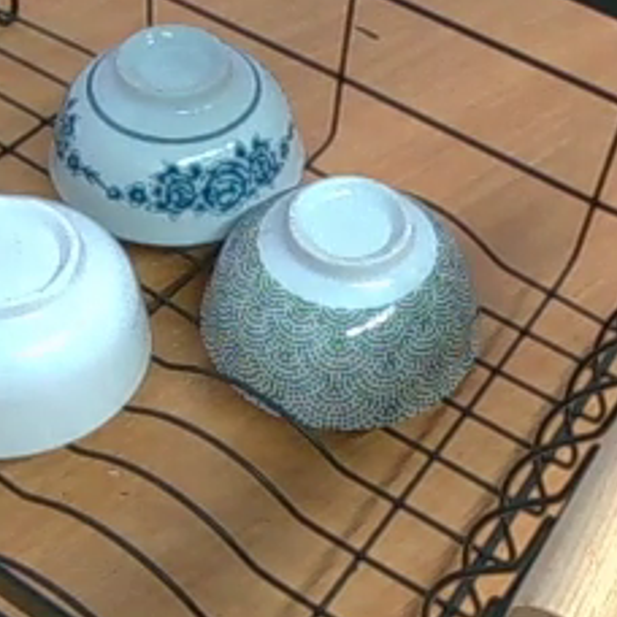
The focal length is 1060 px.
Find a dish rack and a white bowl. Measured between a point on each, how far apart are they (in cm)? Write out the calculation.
Dish rack: at (255, 604), depth ≈ 38.1 cm
White bowl: at (4, 336), depth ≈ 37.0 cm
Offset across the image ≈ 13.0 cm
Depth offset = 38.1 - 37.0 = 1.1 cm
Straight-line distance = sqrt(offset across the image^2 + depth offset^2) = sqrt(13.0^2 + 1.1^2) = 13.0 cm
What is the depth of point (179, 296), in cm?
46.6
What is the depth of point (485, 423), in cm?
43.9
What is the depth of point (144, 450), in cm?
41.7
